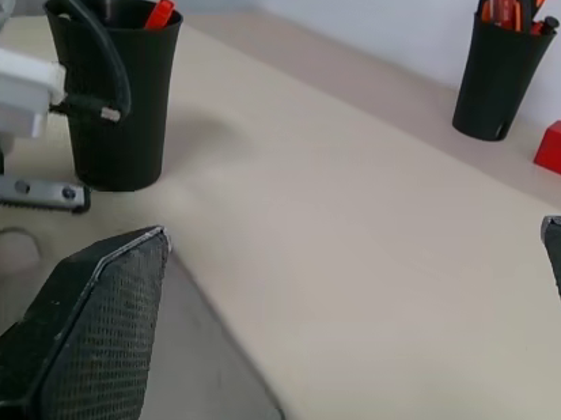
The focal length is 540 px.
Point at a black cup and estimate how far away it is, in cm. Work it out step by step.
Pixel: (505, 57)
Edge pixels: (488, 141), (514, 31)
Size in the image = sqrt((514 - 488)^2 + (141 - 31)^2) = 113 px
True size ≈ 11.2 cm
Distance = focal length * true size / size in the image = 540 * 11.2 / 113 = 53.5 cm
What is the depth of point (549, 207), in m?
0.449
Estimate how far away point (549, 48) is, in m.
0.599
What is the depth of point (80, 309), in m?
0.067
